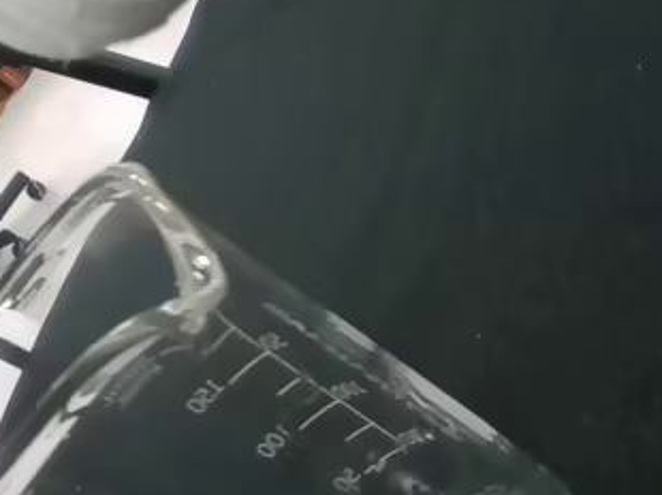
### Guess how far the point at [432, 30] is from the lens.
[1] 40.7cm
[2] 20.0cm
1

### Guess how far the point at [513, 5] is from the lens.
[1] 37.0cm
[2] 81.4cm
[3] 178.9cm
1

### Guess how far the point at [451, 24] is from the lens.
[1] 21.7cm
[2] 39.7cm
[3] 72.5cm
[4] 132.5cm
2

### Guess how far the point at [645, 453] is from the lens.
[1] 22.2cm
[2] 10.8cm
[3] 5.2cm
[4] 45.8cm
1

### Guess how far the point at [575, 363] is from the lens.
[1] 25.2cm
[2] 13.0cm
1

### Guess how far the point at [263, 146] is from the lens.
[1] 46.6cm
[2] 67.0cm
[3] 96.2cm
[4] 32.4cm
1

